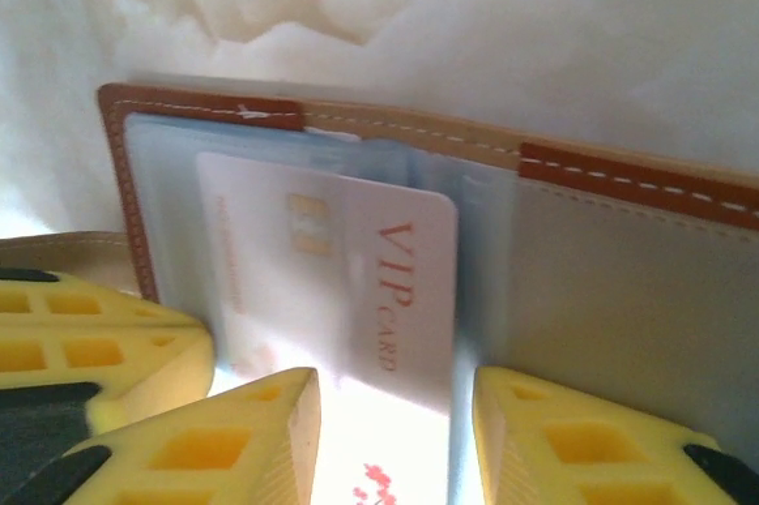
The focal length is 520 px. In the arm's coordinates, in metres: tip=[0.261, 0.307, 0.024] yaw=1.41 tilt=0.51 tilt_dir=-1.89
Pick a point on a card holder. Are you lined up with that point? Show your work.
Card holder: at (643, 282)
Going straight down, the gripper lands at: (402, 385)
Error right in the picture ≈ 0.036 m
Error up in the picture ≈ 0.028 m
Picture right, in the arm's axes = (cos(yaw), sin(yaw)) = (cos(1.41), sin(1.41)) = (0.160, 0.987)
Picture up, in the arm's axes = (-sin(yaw), cos(yaw)) = (-0.987, 0.160)
Move = error right × picture right + error up × picture up = 0.036 × (0.160, 0.987) + 0.028 × (-0.987, 0.160) = (-0.022, 0.040) m
New position = tip + move = (0.261, 0.307) + (-0.022, 0.040) = (0.239, 0.347) m
Length of the move = √((-0.022)² + 0.040²) = 0.046 m
Lined up (within 0.02 m)? 0.046 ≥ 0.02, so no
